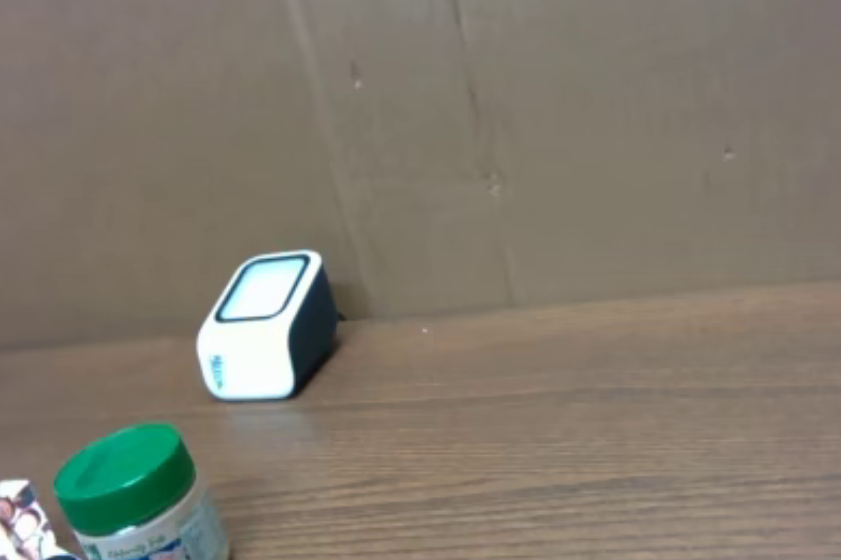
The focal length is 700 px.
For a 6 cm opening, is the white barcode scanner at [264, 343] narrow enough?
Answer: No.
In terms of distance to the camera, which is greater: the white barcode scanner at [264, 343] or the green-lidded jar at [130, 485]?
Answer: The white barcode scanner.
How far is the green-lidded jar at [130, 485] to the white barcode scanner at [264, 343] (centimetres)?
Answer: 22.9 cm.
